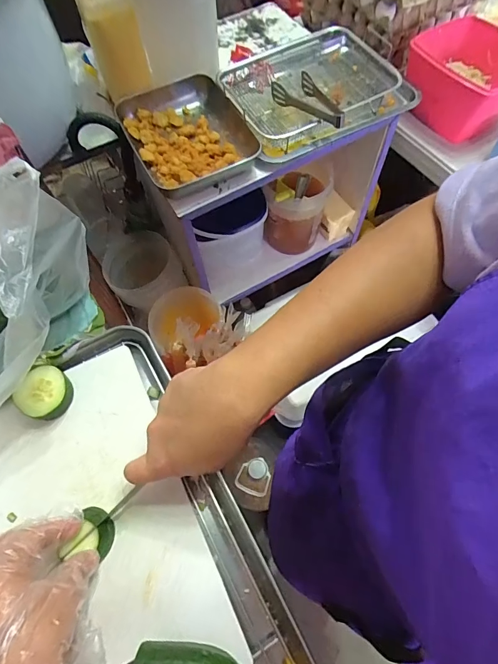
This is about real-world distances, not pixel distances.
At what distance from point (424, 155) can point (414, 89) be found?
126 millimetres

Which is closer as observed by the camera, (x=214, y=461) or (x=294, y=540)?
(x=214, y=461)

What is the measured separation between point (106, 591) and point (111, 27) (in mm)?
749

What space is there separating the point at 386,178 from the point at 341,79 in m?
0.303

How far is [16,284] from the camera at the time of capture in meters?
0.269

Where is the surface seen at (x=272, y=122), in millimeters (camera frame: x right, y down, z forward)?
(45, -398, 717)

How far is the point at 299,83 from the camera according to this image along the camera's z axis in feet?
2.437

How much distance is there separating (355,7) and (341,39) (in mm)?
148

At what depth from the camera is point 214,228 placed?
833 millimetres

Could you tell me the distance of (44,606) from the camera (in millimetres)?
213

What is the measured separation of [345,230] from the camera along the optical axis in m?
1.019

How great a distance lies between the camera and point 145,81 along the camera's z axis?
2.309ft

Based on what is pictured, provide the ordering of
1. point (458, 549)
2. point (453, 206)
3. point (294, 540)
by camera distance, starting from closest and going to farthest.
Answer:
1. point (458, 549)
2. point (453, 206)
3. point (294, 540)

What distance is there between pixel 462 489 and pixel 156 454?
191mm

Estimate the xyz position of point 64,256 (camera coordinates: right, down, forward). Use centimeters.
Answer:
(-18.5, -7.5, 37.6)

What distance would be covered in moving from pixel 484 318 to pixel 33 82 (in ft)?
2.501

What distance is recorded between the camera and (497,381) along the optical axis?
16.8cm

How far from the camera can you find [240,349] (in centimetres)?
26.1

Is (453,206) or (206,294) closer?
(453,206)

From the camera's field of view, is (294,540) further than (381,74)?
No

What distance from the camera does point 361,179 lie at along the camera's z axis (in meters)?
0.891

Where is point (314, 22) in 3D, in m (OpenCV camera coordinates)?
(0.153, -0.725, 0.880)

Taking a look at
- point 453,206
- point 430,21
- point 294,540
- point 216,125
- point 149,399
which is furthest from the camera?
point 430,21
